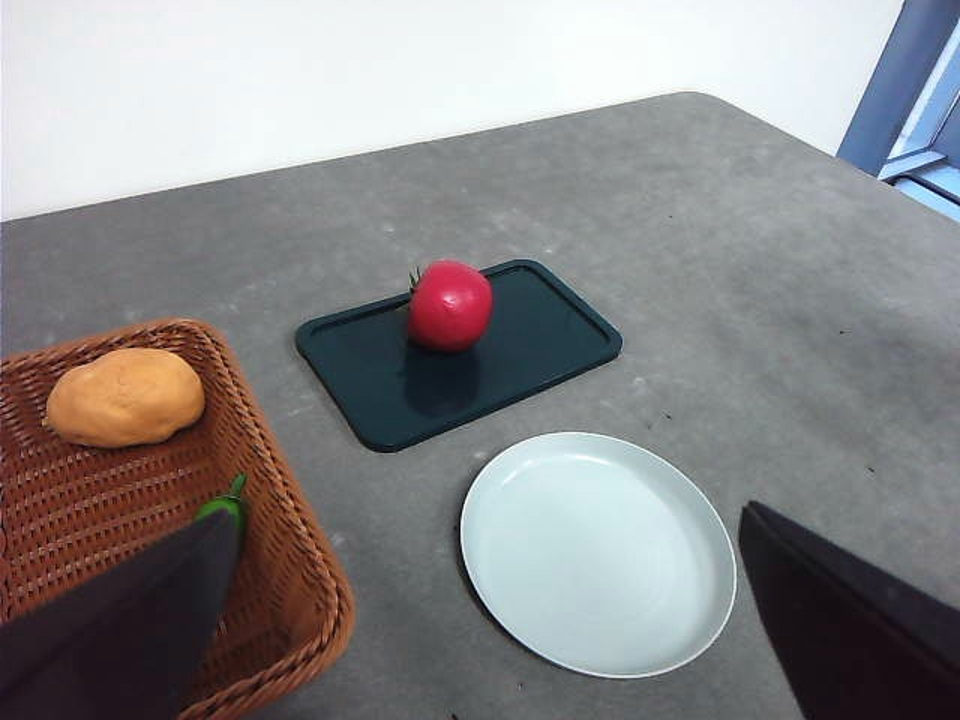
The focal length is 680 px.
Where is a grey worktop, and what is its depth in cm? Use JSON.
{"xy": [720, 225], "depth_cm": 84.1}
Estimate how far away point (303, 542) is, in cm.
38.3
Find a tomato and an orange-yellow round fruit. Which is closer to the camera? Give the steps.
Tomato: pixel (452, 305), depth ≈ 57.1 cm
Orange-yellow round fruit: pixel (128, 396), depth ≈ 44.1 cm
Depths: 44.1 < 57.1
Closer: orange-yellow round fruit
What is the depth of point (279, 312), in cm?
62.3
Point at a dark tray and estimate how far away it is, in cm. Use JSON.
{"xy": [518, 350], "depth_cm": 62.0}
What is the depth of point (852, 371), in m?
0.660
